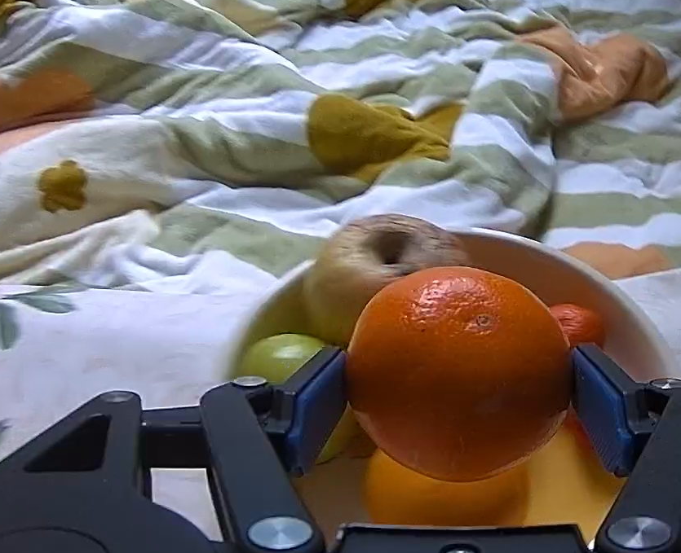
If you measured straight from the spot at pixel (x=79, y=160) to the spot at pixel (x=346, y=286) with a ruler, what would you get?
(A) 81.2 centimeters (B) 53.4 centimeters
B
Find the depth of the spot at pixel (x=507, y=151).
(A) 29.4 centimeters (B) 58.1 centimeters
B
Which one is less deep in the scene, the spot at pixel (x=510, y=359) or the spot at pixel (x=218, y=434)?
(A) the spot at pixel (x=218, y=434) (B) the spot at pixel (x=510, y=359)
A
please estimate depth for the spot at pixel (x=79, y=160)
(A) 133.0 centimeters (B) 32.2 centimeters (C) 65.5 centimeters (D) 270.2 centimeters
C
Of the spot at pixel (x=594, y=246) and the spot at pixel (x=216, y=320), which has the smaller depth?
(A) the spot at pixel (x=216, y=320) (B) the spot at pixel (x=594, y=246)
A
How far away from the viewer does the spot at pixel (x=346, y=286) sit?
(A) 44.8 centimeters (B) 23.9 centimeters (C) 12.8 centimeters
B
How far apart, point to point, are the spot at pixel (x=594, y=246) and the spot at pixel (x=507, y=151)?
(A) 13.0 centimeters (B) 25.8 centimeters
A
